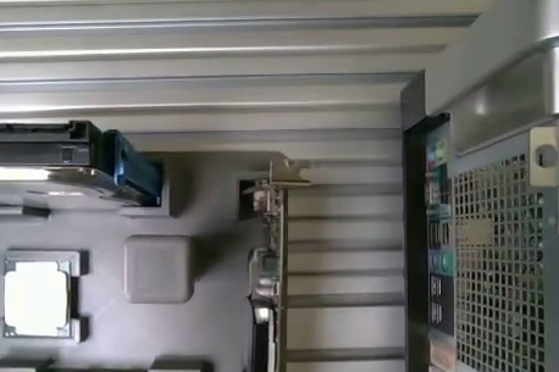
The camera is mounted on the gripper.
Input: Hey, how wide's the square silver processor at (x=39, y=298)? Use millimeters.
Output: 48 millimeters
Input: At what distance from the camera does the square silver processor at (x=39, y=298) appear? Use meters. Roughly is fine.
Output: 0.33 meters
